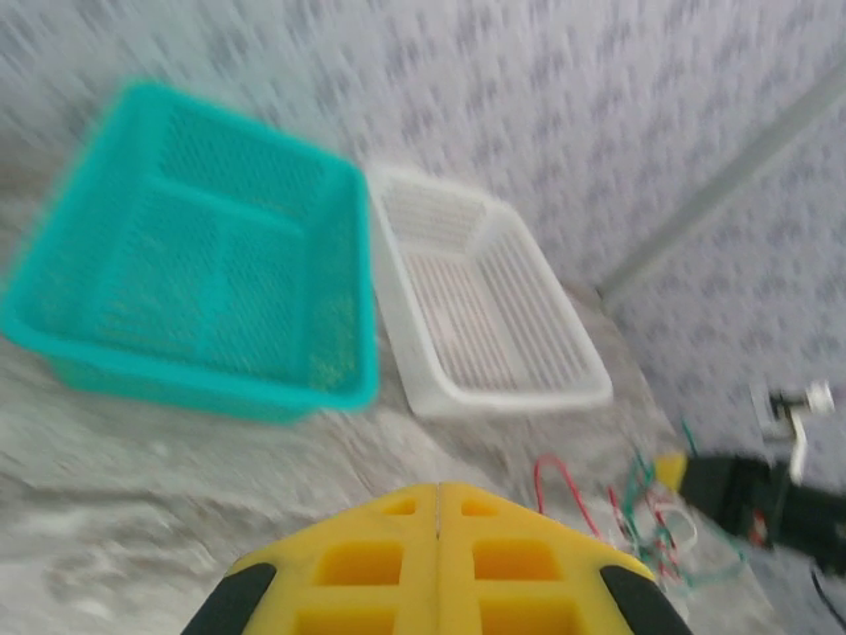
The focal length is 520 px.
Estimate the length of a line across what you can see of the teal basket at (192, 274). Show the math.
Actual size ~ 26.1 cm
Opposite edges: (52, 210), (374, 336)
Size in pixels = sqrt((374 - 52)**2 + (336 - 210)**2) = 346 px
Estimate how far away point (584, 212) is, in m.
0.865
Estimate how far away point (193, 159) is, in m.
0.578
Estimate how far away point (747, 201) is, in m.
0.849
